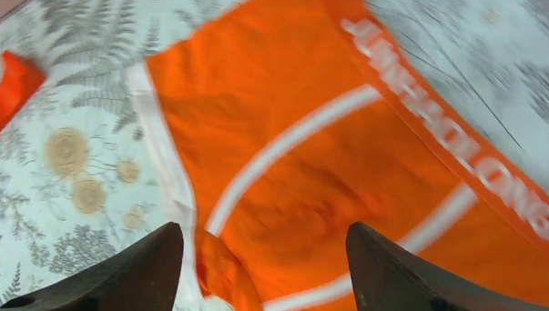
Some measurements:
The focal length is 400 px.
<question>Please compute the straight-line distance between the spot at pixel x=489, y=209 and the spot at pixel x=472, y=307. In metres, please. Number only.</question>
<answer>0.220</answer>
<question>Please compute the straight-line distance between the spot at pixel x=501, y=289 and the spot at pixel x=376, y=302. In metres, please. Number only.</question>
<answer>0.199</answer>
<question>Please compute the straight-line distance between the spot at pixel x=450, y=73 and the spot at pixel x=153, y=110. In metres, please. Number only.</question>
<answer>0.219</answer>
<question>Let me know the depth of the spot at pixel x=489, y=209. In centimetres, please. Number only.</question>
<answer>26.0</answer>
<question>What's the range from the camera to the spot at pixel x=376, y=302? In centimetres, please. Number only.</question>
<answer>10.7</answer>
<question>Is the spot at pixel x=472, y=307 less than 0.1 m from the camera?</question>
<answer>yes</answer>
